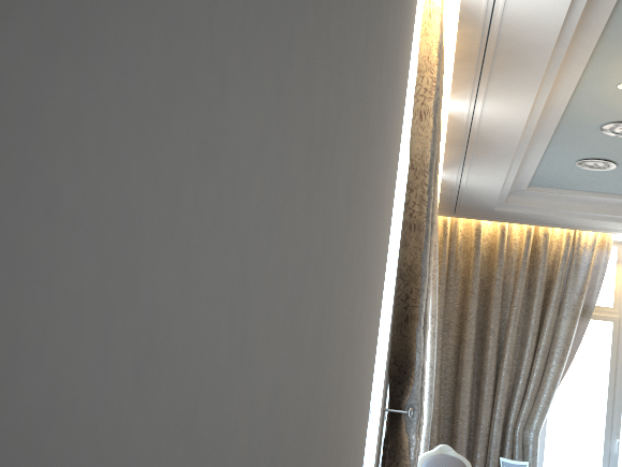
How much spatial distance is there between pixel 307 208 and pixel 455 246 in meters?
11.1

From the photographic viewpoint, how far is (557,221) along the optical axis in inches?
469

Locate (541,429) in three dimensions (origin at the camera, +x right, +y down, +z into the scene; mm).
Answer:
(2850, 2431, 11680)

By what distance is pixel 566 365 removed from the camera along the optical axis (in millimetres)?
12068

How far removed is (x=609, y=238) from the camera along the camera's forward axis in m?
12.3

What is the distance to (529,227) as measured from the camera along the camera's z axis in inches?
487

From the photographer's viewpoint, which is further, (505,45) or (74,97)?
(505,45)

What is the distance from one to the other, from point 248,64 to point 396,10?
2386 millimetres

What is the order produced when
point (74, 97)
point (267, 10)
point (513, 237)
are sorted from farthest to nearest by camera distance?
point (513, 237), point (267, 10), point (74, 97)

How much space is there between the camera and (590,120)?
8816 mm

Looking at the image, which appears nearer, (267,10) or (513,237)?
(267,10)

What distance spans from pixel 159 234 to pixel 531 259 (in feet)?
39.4

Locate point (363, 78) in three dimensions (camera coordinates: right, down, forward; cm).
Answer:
(13, -38, 236)

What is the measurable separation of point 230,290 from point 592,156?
9.37 metres

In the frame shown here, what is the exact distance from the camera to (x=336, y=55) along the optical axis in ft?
5.83

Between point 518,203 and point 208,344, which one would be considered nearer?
point 208,344

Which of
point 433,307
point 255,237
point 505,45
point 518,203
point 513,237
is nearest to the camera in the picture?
point 255,237

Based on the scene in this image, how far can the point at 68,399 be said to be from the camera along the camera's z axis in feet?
1.98

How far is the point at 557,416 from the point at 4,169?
18961mm

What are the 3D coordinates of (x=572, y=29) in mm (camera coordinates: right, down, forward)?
(1770, -1380, 6440)

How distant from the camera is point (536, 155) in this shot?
9.93 meters

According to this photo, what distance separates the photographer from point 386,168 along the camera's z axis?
3.74 m

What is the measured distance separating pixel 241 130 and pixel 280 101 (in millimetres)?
226
